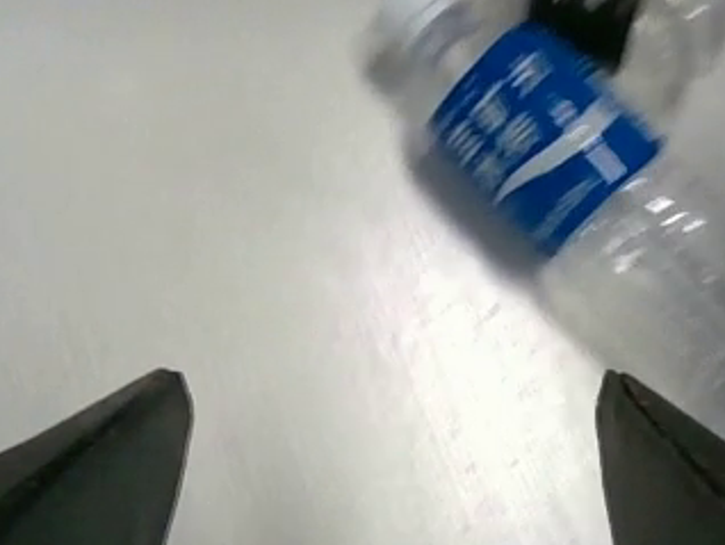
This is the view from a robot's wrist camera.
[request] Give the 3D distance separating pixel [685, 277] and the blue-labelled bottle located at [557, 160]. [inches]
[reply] 2.4 inches.
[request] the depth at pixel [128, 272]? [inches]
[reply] 13.9 inches.
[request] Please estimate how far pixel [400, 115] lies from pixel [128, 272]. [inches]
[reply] 4.9 inches.
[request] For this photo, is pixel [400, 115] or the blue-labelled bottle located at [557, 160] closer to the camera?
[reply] The blue-labelled bottle located at [557, 160].
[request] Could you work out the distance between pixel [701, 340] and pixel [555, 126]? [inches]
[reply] 3.7 inches.
